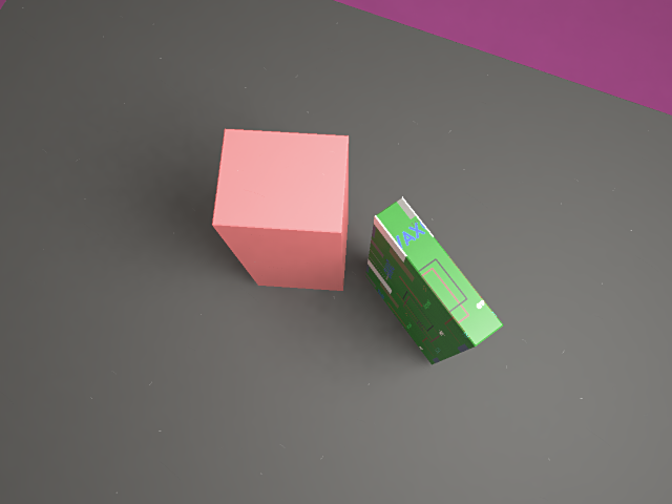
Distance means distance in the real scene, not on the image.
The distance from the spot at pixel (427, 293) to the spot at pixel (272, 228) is 113 mm.
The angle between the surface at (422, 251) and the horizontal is 0°.
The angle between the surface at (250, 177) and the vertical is 90°.
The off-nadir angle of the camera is 15°.
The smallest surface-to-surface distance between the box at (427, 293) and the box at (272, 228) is 21 mm.
